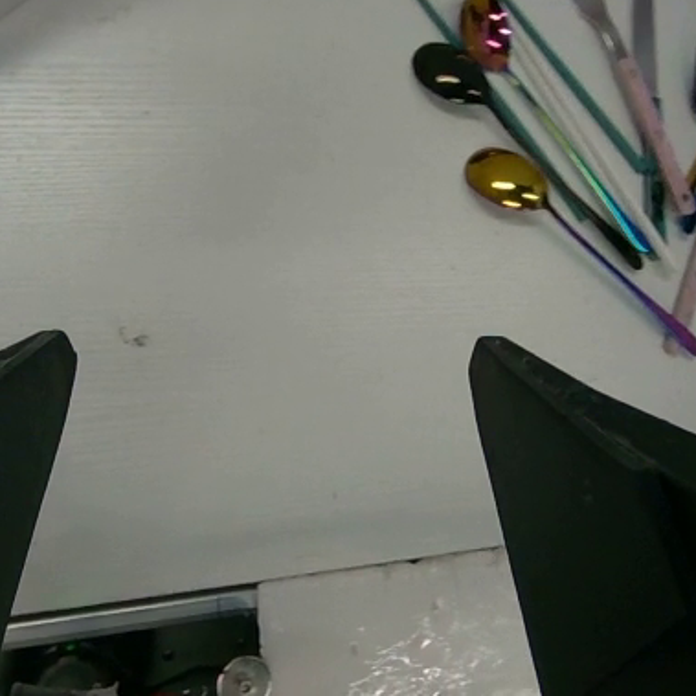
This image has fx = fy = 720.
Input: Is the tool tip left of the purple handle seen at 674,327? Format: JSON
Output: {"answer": true}
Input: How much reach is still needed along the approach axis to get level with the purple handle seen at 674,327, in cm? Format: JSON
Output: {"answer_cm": 18.9}
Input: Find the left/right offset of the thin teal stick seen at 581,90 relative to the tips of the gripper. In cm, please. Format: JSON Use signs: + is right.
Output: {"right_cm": 19.5}
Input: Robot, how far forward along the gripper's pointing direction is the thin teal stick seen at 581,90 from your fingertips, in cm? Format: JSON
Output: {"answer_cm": 31.8}
